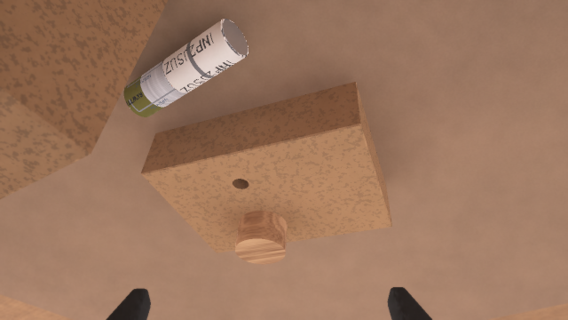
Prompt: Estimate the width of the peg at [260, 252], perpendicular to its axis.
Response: Approximately 2 cm

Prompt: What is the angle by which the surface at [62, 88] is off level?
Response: Approximately 90 deg

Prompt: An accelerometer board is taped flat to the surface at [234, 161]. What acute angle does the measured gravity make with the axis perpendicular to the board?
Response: Approximately 0 deg

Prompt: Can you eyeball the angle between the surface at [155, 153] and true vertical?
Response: Approximately 0 deg

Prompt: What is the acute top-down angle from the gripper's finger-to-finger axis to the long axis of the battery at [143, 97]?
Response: Approximately 37 deg

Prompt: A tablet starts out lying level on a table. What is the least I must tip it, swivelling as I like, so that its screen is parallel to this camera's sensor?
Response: Approximately 48 deg

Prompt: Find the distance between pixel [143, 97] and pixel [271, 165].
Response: Approximately 5 cm

